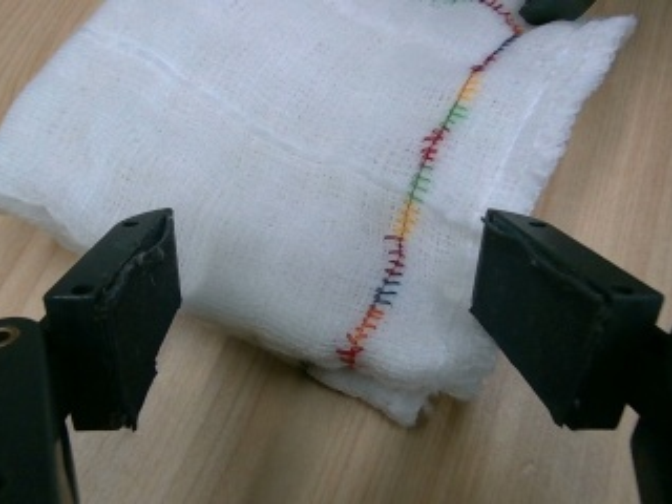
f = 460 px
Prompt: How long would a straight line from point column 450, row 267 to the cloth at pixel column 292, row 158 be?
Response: ~46 mm

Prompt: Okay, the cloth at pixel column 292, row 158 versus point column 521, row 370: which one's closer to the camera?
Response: It looks like point column 521, row 370 is nearer.

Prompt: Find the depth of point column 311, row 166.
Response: It's roughly 113 mm from the lens.

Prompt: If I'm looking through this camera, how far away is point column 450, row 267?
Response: Approximately 102 mm.

